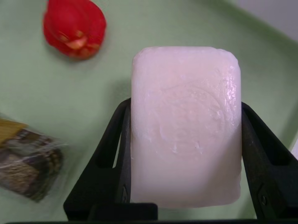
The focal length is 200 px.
(1) Need the white soap-like block at pixel (185, 124)'s length. In inches, please.
Solution: 3.5in.
(2) narrower than 1in, the white soap-like block at pixel (185, 124)?
Solution: No.
(3) How far back from the lens is the green tray at pixel (264, 62) in inches?
Solution: 6.7in.
(4) What's the distance from my viewpoint to the white soap-like block at pixel (185, 124) in inches?
Solution: 4.3in.
(5) Find the distance between the wrapped brown-and-gold snack roll at pixel (19, 168) and the camera. In inches, please.
Solution: 4.7in.
